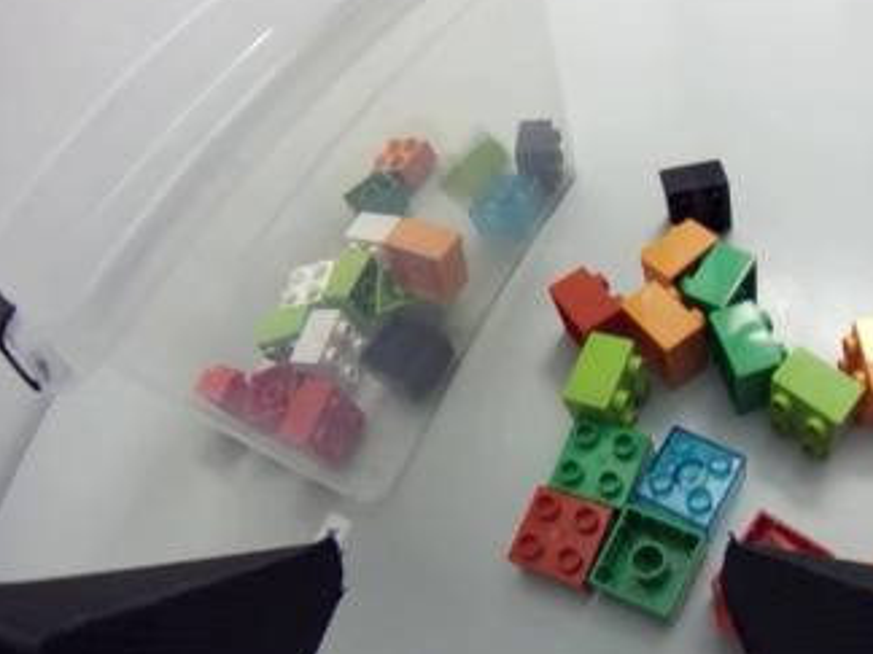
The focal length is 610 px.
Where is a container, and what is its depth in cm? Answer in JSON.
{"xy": [354, 63], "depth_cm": 15.5}
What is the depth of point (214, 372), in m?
0.166
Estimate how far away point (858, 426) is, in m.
0.222
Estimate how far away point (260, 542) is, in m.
0.282
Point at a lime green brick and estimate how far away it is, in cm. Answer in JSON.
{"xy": [815, 391], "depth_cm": 20.3}
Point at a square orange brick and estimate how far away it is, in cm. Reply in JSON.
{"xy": [666, 324], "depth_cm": 23.6}
